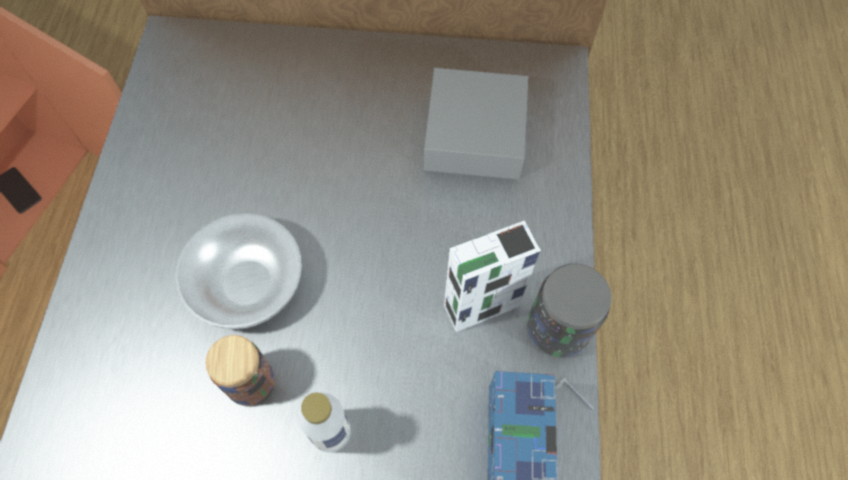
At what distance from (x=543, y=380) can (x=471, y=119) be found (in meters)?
0.38

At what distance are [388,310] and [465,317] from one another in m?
0.11

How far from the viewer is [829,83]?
6.871 feet

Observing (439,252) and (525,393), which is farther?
(439,252)

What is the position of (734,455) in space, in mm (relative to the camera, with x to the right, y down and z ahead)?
(732, 508, 1600)

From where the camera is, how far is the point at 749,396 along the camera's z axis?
166.2cm

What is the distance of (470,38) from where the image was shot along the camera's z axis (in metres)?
1.08

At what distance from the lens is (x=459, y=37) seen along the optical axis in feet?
3.59

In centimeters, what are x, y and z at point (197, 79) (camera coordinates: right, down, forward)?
(-34.5, -24.4, 103.2)

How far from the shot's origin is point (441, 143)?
920 mm

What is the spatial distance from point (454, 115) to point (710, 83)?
4.776 ft

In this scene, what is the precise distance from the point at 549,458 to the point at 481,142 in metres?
0.42

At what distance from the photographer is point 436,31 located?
1.09m

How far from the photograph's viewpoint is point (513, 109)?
946 mm

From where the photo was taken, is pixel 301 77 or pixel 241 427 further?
pixel 301 77

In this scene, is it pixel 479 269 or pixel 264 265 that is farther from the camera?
pixel 264 265

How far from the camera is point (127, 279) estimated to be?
88.6 cm
